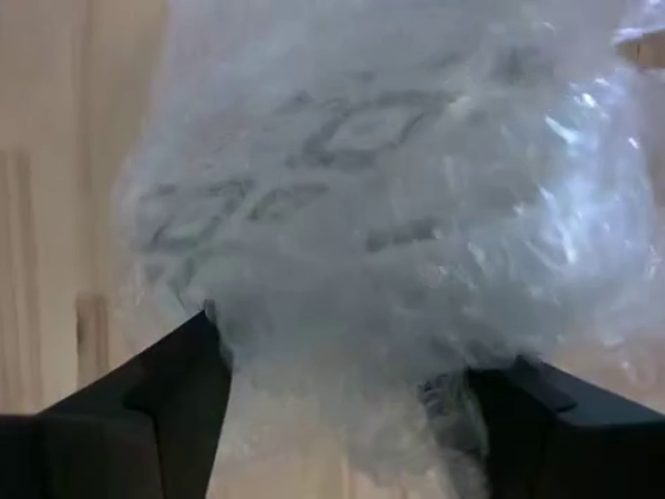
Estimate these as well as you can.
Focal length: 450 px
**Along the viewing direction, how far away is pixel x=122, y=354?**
I'd say 157 millimetres.

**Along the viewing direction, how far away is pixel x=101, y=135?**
I'd say 156 millimetres.

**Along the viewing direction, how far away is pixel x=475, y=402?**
I'd say 79 millimetres.

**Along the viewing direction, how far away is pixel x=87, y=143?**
I'd say 155 millimetres.

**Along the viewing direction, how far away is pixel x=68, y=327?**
I'd say 156 millimetres.

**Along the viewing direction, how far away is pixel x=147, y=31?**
I'd say 156 millimetres.

